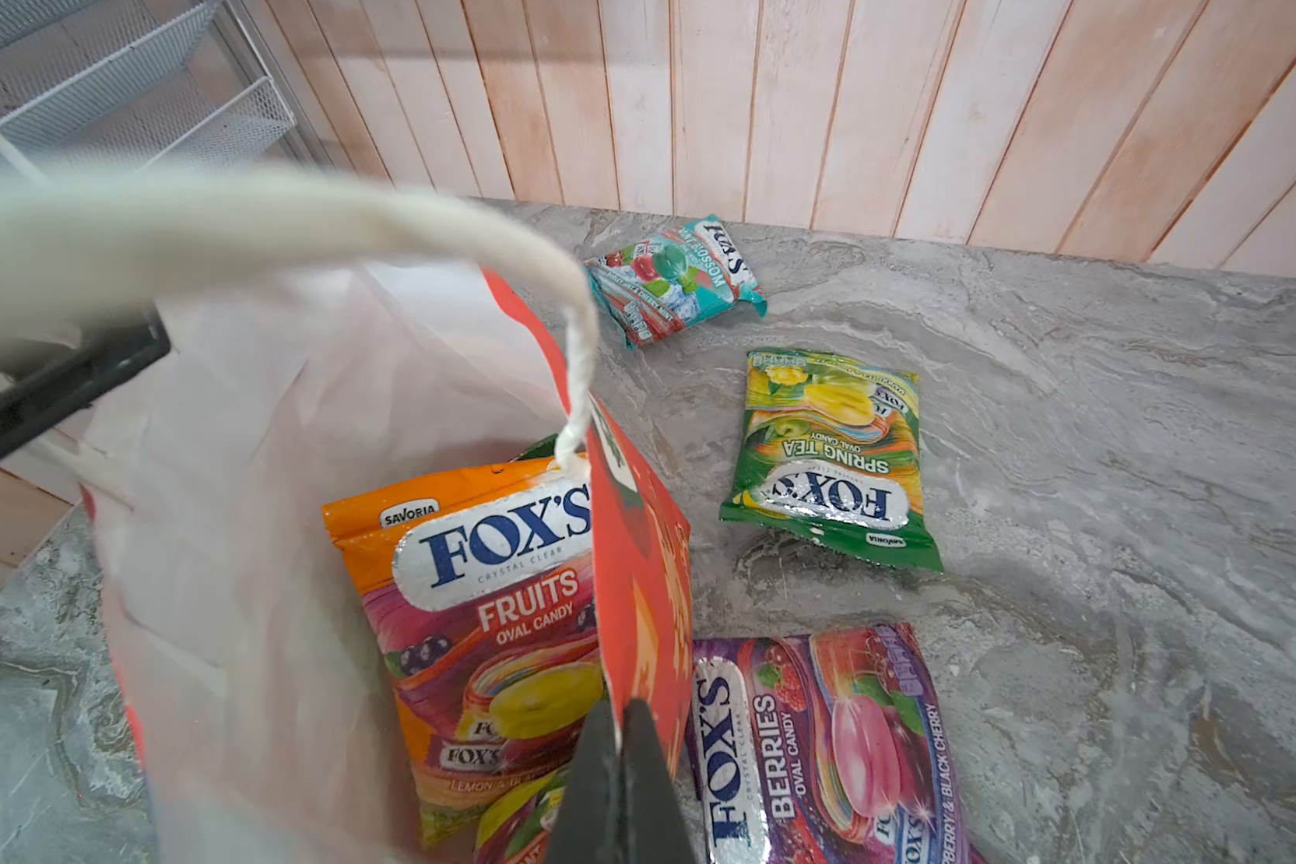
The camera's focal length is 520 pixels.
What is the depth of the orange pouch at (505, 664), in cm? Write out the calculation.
Real span ≈ 13.6 cm
Opposite edges: (447, 472), (540, 776)
Span in the image = √((540 − 447)² + (776 − 472)²) = 318 px
Depth = focal length × real span / span in the image = 520 × 13.6 / 318 = 22.2 cm
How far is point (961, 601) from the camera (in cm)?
33.3
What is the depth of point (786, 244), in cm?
53.3
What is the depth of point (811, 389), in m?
0.398
